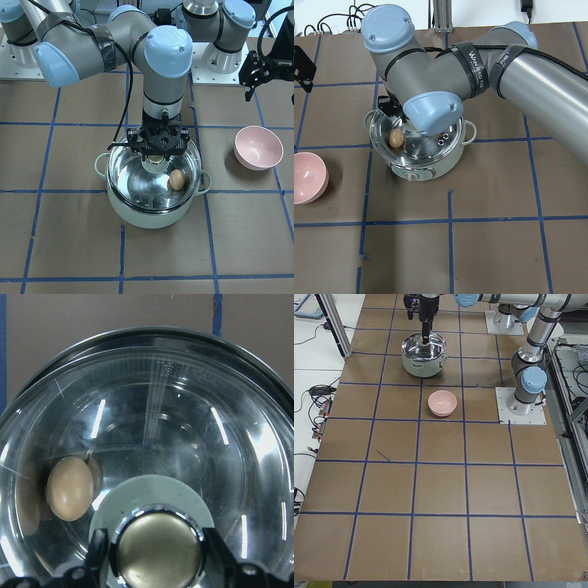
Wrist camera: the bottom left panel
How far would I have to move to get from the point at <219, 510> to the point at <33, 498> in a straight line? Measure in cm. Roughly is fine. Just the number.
17
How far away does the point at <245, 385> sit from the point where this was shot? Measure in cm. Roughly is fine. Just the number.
21
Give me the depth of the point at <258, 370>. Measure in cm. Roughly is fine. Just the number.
20
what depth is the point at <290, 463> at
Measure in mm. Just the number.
213
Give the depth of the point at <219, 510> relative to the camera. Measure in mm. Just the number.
281
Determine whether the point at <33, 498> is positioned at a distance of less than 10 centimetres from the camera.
nope
